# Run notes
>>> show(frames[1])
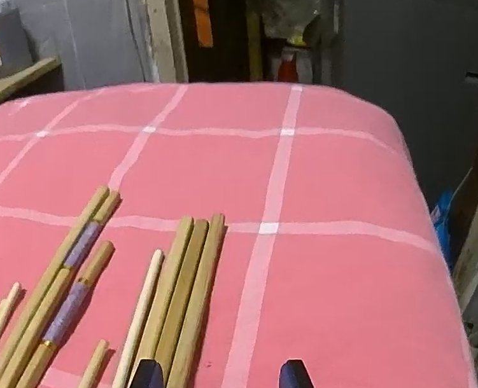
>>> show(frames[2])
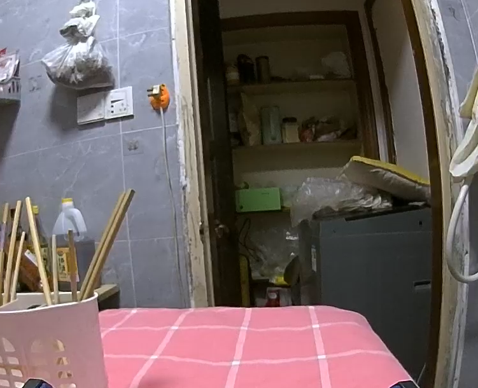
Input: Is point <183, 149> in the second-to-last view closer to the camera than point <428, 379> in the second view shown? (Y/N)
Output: Y
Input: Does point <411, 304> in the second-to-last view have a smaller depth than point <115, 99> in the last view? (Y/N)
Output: Y
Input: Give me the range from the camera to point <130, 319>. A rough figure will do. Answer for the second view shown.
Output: 624 mm
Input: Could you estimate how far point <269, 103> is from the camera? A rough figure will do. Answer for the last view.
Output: 2335 mm
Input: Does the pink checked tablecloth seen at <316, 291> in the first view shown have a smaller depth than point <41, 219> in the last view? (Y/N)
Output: Y
